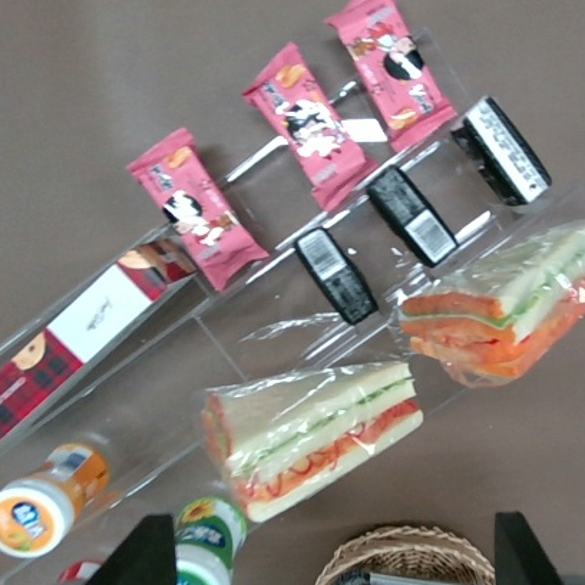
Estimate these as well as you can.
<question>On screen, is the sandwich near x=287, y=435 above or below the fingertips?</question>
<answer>Above</answer>
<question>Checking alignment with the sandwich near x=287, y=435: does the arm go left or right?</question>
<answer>Left</answer>
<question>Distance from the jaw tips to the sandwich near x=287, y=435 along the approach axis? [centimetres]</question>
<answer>14.9 centimeters</answer>
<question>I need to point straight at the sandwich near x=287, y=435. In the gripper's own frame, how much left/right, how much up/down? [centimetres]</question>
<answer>Left 3.9 centimeters / down 2.5 centimeters</answer>
